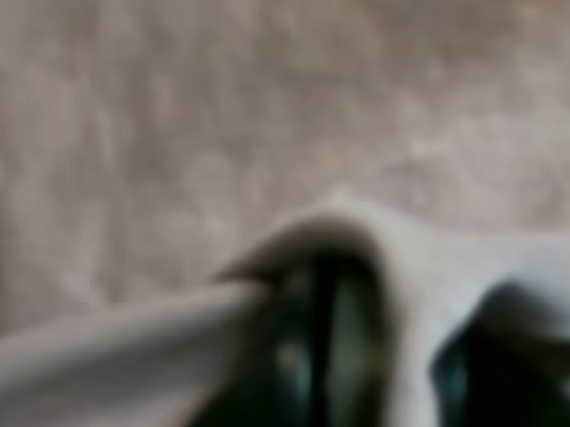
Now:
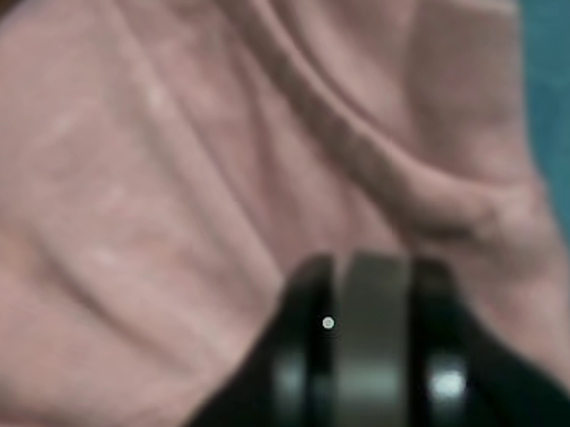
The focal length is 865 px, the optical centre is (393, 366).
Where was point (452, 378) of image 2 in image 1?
moved
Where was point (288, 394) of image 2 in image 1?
on the gripper
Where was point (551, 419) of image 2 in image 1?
on the gripper
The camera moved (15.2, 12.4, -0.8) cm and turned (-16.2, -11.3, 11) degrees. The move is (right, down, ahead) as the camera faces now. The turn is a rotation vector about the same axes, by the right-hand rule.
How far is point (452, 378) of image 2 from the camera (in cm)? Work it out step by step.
In image 1: it moved, so can't triangulate
Estimated depth: about 9.4 cm
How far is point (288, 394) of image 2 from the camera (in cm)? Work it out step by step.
In image 1: it moves with the camera, so can't triangulate
Estimated depth: about 9.2 cm
